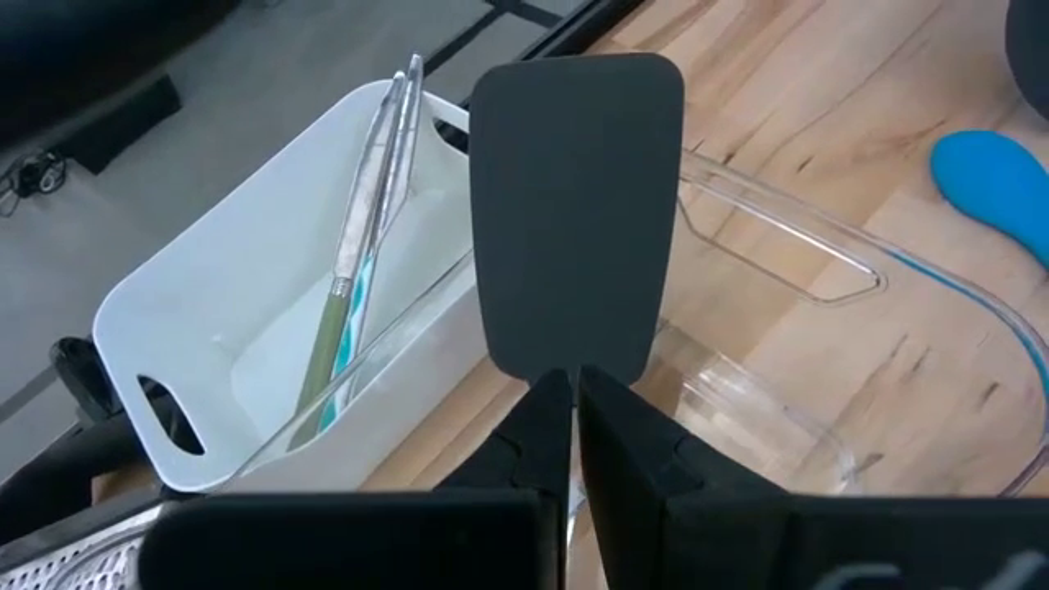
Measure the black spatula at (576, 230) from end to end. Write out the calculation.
Physical size ≈ 10.8 cm
Endpoints: (576, 58), (576, 366)
Size in pixels = 366 − 58 = 308 px
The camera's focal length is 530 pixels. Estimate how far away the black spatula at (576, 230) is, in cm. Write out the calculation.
Depth = focal length × physical size / size in pixels = 530 × 10.8 / 308 = 18.6 cm
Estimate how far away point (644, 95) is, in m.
0.175
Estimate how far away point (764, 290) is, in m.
0.260
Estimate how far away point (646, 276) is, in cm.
18.2
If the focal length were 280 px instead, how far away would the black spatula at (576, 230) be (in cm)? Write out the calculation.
Depth = focal length × physical size / size in pixels = 280 × 10.8 / 308 = 9.8 cm
